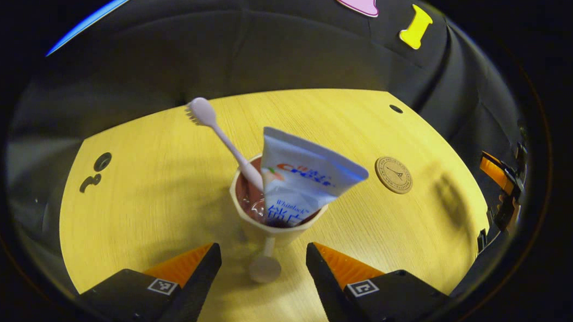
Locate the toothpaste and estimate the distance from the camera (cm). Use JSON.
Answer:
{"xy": [302, 179], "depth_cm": 8.7}

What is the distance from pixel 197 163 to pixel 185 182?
4.0cm

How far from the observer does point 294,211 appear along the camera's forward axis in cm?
10.2

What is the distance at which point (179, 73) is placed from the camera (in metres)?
0.24

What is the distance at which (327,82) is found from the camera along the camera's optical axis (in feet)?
1.47

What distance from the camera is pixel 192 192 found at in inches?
8.08

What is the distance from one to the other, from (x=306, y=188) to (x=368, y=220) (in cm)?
18.7

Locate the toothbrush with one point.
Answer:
(220, 133)

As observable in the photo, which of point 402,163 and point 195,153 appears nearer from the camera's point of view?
point 195,153

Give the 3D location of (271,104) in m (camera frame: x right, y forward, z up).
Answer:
(-0.030, 0.376, 0.145)

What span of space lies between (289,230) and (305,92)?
43.2 cm

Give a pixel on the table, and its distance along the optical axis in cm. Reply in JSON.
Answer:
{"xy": [147, 187], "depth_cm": 19.2}

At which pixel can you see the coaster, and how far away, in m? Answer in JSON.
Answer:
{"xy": [393, 174], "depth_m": 0.286}

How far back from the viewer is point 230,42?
9.15 inches

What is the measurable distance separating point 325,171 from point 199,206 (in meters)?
0.18

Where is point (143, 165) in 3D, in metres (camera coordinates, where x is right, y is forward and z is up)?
(-0.233, 0.215, -0.005)

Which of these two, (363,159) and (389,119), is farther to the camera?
(389,119)

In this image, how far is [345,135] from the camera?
0.34 meters

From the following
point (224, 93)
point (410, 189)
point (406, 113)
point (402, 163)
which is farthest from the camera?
point (406, 113)

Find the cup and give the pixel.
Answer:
(253, 217)

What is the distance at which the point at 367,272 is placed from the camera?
0.08m

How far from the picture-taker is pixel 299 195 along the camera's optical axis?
0.10 metres
